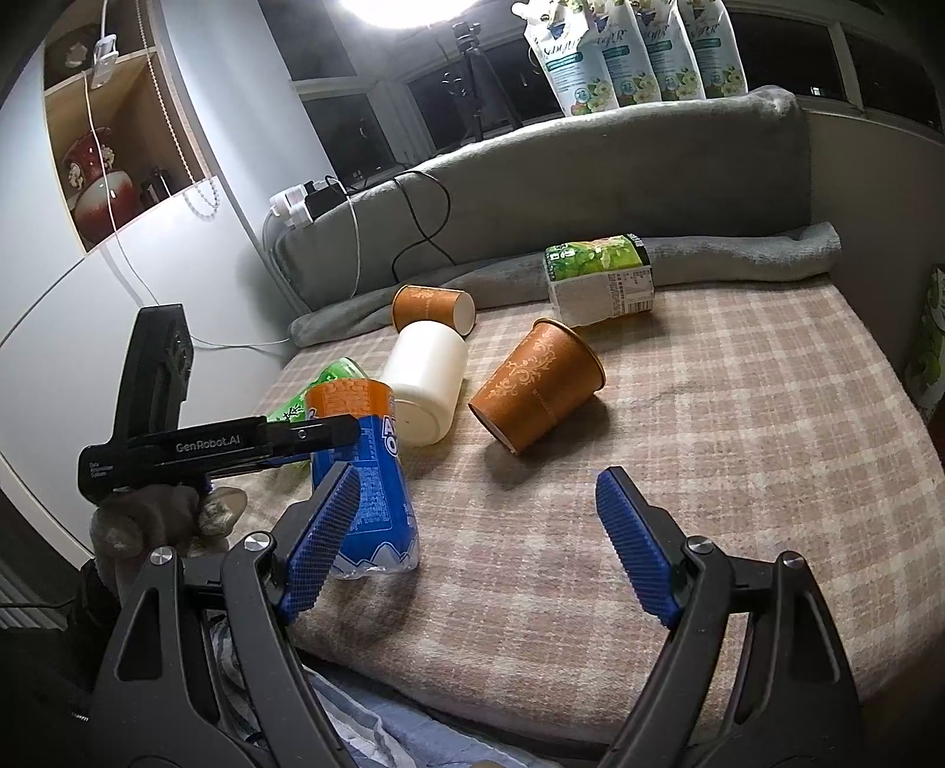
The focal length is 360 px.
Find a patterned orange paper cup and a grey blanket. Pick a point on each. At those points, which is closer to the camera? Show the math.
Patterned orange paper cup: pixel (553, 371), depth ≈ 24.0 cm
Grey blanket: pixel (753, 251), depth ≈ 27.7 cm
Compare the depths: 24.0 < 27.7
Closer to the camera: patterned orange paper cup
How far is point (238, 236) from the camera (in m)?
0.550
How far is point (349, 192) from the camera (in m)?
0.483
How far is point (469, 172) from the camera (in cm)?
39.1
